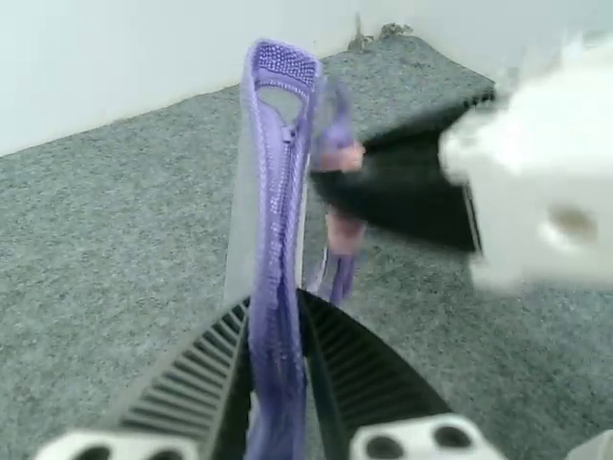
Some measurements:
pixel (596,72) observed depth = 3.5 inches
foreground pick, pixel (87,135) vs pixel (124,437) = pixel (124,437)
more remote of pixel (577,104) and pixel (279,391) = pixel (279,391)
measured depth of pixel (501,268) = 4.1 inches
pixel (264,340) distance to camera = 4.5 inches
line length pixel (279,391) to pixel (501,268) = 2.6 inches
